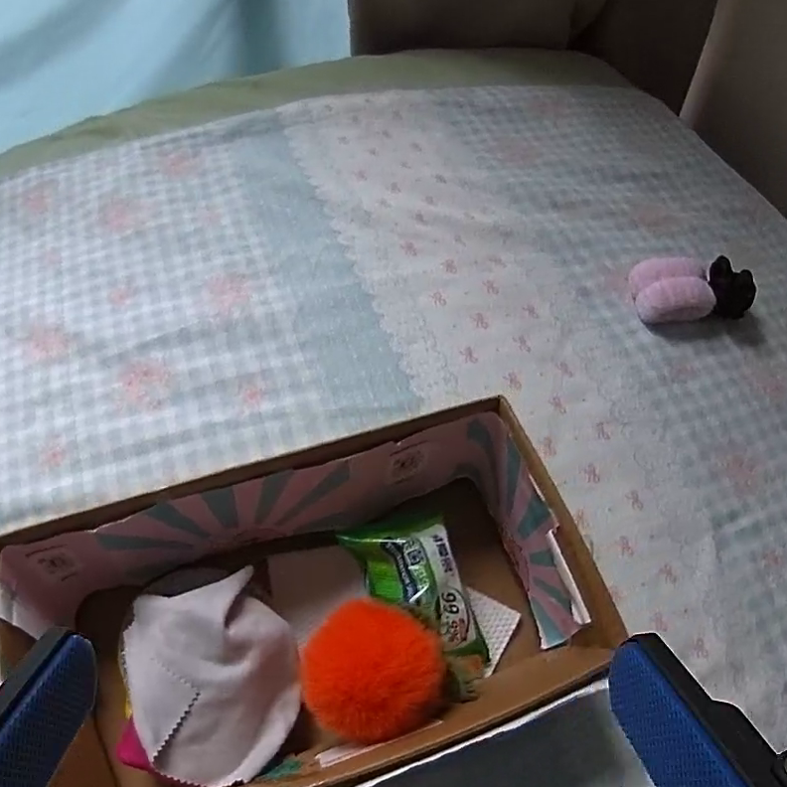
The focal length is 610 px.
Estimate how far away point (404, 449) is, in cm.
35.6
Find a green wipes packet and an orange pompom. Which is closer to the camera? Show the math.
Green wipes packet: at (427, 584), depth ≈ 34.6 cm
Orange pompom: at (373, 671), depth ≈ 28.2 cm
Depths: 28.2 < 34.6
Closer: orange pompom
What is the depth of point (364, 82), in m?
0.649
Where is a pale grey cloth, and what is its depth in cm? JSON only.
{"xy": [212, 699], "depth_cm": 30.7}
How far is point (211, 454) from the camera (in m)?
0.438
